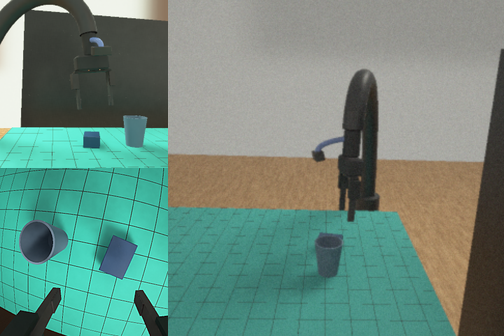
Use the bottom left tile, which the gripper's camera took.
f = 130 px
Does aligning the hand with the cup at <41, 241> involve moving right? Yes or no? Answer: no
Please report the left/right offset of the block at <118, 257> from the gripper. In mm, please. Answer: Maybe 32 millimeters right.
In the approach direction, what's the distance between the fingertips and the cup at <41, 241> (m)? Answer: Roughly 0.09 meters ahead of the tips.
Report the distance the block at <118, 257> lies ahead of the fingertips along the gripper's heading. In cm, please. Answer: Still 7 centimeters.
